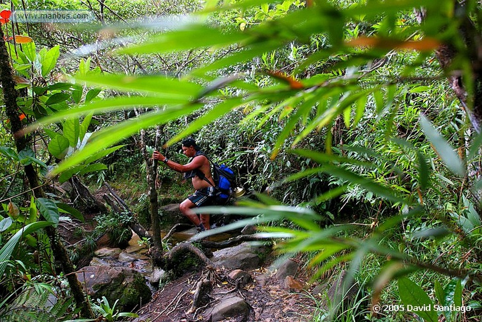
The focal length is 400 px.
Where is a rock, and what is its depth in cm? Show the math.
Pixel: (115, 285)
Edges: (76, 274), (151, 297)
Apparent size = sqrt((151 - 76)^2 + (297 - 274)^2) = 78 px
True size ≈ 88.4 cm
Distance from the camera = focal length * true size / apparent size = 400 * 88.4 / 78 = 453.3 cm
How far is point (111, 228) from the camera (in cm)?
689.3
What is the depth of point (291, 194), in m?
4.79
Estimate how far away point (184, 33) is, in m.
0.97
